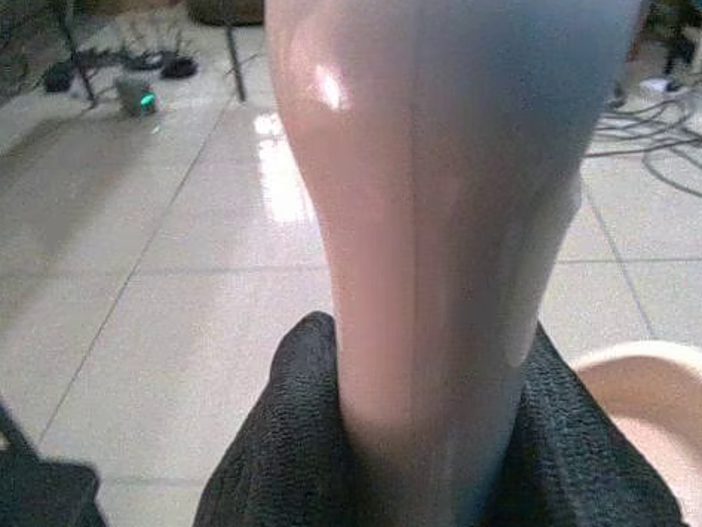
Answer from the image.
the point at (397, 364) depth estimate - 2.2 in
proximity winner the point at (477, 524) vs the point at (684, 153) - The point at (477, 524)
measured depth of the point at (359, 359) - 2.4 in
